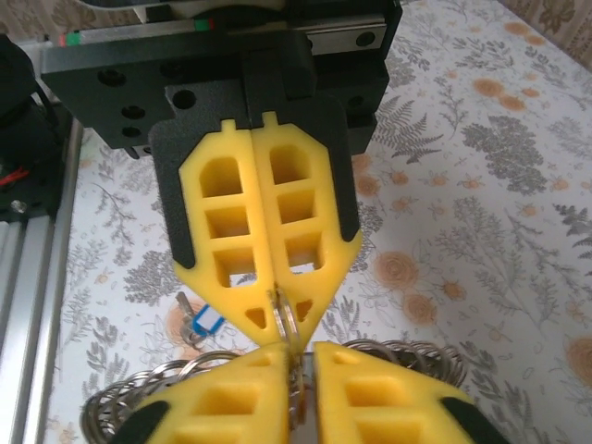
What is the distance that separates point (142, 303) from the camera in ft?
1.083

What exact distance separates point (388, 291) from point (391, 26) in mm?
254

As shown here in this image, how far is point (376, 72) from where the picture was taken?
5.02 inches

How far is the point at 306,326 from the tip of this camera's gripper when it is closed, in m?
0.008

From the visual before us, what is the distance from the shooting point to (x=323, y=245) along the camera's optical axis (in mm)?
99

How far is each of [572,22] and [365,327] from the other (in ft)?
1.965

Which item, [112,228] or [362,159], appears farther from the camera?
[362,159]

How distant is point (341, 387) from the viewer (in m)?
0.068

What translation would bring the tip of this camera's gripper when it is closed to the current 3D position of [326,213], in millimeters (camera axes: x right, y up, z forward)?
(6, 38, 5)

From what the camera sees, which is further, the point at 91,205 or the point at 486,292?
the point at 91,205

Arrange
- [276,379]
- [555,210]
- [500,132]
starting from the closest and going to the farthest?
[276,379], [555,210], [500,132]

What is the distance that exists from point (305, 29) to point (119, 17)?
26.75 inches

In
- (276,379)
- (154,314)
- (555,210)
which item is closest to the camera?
(276,379)

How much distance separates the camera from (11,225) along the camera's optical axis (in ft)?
1.272

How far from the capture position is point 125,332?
31.5cm

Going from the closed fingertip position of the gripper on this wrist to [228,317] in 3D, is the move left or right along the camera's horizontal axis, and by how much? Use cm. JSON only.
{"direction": "left", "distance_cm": 2.0}

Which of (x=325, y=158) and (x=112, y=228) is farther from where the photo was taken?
(x=112, y=228)

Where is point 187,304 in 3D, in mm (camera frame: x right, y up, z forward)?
(-101, -75, 327)

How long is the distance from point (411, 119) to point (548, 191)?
17.7cm

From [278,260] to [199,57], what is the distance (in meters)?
0.059

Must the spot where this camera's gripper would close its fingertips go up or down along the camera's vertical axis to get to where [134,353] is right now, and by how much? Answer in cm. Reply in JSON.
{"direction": "down", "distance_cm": 7.6}

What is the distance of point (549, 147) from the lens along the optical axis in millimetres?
427

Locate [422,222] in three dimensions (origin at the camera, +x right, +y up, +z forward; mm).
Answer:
(127, -1, 372)

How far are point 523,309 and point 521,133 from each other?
0.784 feet

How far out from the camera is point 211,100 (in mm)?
98

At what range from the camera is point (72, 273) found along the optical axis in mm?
350

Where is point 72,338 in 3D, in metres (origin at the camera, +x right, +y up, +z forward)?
(-0.198, -0.102, 0.313)
